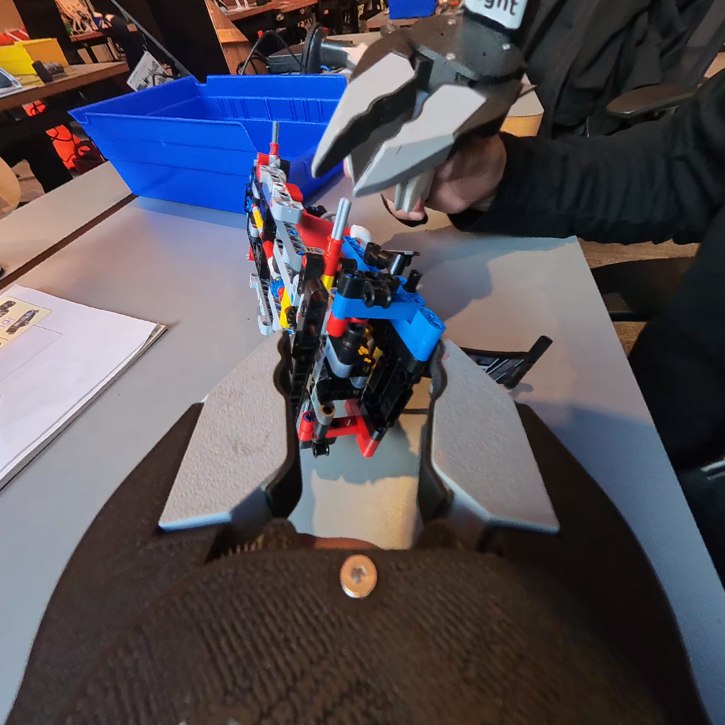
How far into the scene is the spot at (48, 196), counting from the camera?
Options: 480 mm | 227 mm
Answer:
480 mm
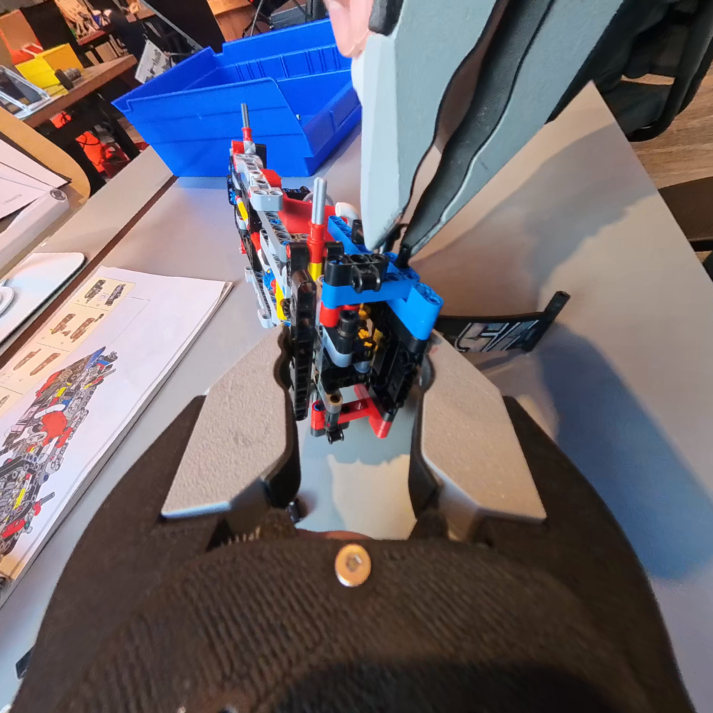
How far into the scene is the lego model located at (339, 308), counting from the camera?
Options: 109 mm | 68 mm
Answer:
109 mm
